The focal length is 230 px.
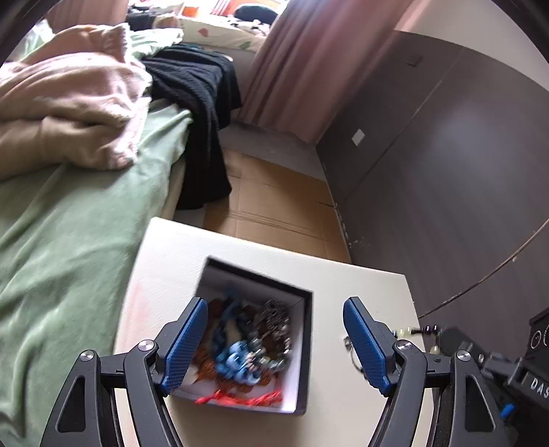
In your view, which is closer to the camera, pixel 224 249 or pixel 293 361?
pixel 293 361

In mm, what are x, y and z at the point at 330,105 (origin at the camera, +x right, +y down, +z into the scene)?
(368, -782, 1306)

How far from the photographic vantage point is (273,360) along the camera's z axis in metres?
0.170

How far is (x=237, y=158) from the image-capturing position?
1158 millimetres

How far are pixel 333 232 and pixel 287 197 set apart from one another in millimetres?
284

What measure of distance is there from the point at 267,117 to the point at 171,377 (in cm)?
152.3

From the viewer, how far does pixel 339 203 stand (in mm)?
1212

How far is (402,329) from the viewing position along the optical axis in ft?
0.933

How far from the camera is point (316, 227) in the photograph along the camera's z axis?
1.052m

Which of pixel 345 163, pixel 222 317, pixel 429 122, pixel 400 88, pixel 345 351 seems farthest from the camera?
pixel 345 163

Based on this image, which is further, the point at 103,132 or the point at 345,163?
the point at 345,163

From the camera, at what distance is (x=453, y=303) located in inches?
19.07

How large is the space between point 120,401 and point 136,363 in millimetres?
131

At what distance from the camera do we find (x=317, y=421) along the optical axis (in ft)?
0.527

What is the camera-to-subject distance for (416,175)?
75.1cm

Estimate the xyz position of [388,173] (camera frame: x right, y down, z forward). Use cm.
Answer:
(50.8, -23.0, 90.2)

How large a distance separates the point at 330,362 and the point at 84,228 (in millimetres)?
321

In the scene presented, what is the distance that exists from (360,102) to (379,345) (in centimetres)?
146.4

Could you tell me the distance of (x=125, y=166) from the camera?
267 millimetres

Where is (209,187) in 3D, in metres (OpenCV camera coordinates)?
(-0.228, -0.129, 0.773)

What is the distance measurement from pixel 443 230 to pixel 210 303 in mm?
739

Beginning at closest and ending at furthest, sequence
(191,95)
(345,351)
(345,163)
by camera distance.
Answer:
(345,351) < (191,95) < (345,163)

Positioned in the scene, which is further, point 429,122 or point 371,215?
point 371,215
